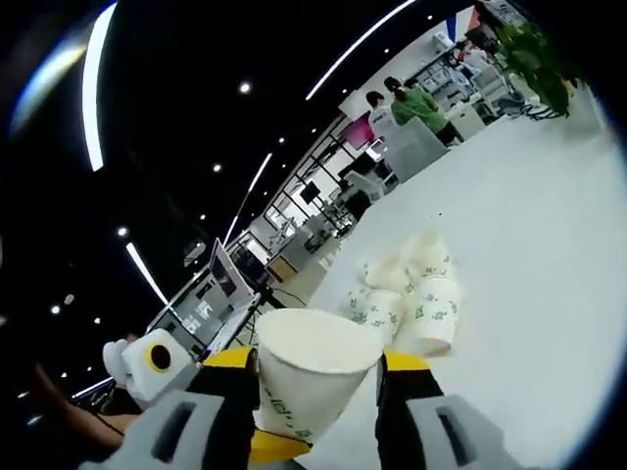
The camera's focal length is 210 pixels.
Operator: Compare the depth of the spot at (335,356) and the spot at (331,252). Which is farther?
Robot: spot at (331,252)
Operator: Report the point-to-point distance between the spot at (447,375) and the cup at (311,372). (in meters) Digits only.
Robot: 0.206
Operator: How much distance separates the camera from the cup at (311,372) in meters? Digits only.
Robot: 0.077
